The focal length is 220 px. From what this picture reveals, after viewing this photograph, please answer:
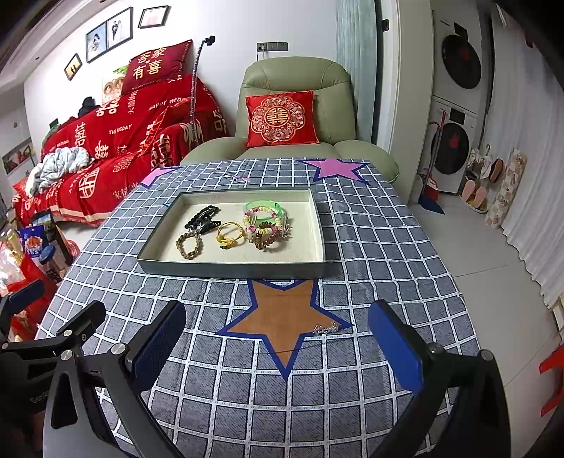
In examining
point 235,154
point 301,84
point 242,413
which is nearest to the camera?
point 242,413

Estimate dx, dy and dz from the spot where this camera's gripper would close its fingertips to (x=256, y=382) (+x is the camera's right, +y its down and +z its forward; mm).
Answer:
(-22, 119, 72)

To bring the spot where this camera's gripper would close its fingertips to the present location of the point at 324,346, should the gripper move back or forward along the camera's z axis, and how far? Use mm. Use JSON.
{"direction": "forward", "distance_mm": 101}

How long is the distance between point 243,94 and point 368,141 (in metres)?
0.912

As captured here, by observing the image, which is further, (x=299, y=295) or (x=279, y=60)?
(x=279, y=60)

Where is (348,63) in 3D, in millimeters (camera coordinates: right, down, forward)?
(524, -1289, 1113)

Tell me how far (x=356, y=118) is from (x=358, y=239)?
4.095 feet

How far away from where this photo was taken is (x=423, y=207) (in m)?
1.468

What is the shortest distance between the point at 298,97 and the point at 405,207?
3.374 ft

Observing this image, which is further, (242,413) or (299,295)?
(299,295)

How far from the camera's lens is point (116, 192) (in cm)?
113.3

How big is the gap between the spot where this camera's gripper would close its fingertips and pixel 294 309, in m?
0.154

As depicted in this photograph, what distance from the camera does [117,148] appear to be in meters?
1.433

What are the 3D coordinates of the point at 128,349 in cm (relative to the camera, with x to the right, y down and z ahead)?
(-5.8, 4.2, 6.2)

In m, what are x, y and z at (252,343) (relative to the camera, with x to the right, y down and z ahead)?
(-0.029, 0.123, 0.238)

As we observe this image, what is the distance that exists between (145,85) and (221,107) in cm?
76.2

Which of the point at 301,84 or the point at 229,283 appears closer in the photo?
the point at 229,283

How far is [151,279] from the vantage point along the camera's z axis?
1.024ft

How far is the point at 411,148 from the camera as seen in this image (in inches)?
44.53

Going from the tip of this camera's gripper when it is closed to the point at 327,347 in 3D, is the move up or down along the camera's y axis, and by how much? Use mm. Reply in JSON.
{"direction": "down", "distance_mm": 90}

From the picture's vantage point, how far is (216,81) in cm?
146.8

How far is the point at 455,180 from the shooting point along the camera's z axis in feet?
4.912

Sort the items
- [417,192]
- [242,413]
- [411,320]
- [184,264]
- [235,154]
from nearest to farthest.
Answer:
[242,413], [411,320], [184,264], [235,154], [417,192]

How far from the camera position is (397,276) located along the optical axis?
303 mm

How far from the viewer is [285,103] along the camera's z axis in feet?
3.572

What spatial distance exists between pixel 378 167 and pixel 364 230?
533 millimetres

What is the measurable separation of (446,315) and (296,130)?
1138 mm
